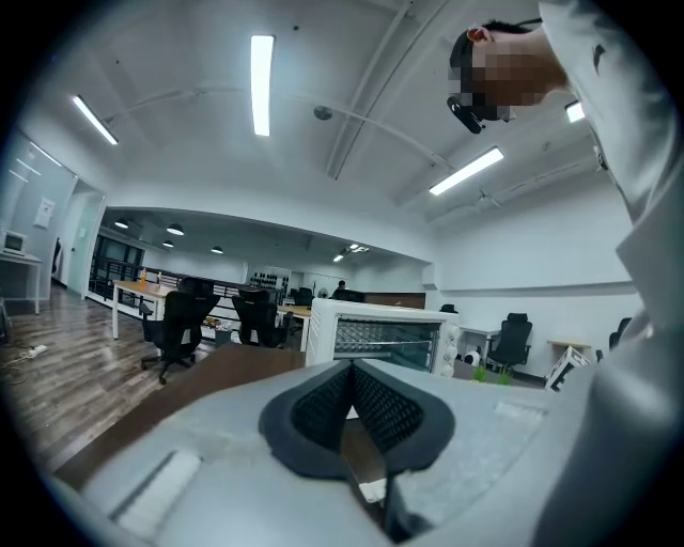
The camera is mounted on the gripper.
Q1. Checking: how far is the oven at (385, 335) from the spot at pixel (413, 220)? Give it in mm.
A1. 3363 mm

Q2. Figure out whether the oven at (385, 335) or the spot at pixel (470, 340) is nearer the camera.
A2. the oven at (385, 335)

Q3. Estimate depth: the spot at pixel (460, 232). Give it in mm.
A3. 2921 mm

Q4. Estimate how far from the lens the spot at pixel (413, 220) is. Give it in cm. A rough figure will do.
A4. 331 cm

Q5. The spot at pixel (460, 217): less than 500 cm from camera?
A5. yes

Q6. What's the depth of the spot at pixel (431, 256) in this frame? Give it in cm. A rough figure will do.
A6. 340 cm

